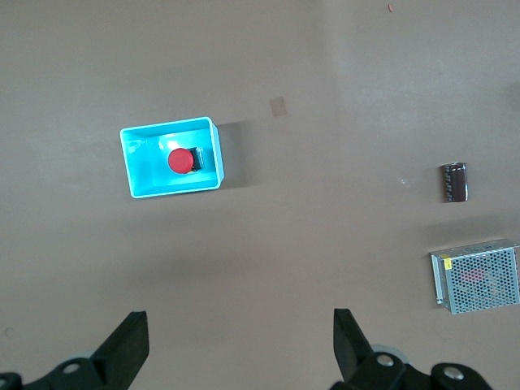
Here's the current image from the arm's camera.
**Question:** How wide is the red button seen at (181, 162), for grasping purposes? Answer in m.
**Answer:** 0.039 m

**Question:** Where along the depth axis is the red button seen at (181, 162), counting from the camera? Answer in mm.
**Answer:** 471 mm

